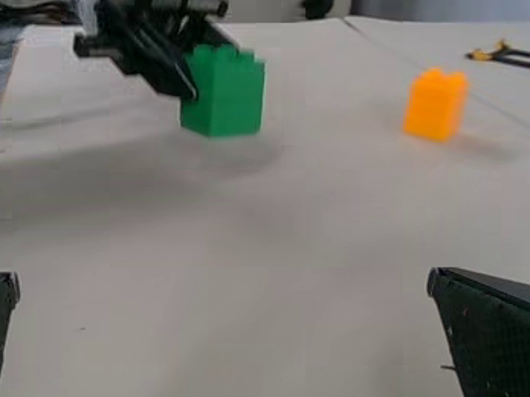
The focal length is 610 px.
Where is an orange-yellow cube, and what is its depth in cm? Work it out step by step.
Pixel: (437, 104)
Edges: (430, 137), (443, 71)
Apparent size = √((443 - 430)² + (137 - 71)²) = 67 px
Real size ≈ 4.5 cm
Distance from the camera = focal length · real size / apparent size = 610 · 4.5 / 67 = 41.0 cm
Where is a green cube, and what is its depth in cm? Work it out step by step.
Pixel: (229, 75)
Edges: (220, 136), (226, 46)
Apparent size = √((226 - 220)² + (136 - 46)²) = 90 px
Real size ≈ 5.3 cm
Distance from the camera = focal length · real size / apparent size = 610 · 5.3 / 90 = 35.9 cm
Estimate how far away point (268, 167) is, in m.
0.375
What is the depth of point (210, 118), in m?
0.367
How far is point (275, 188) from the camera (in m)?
0.352
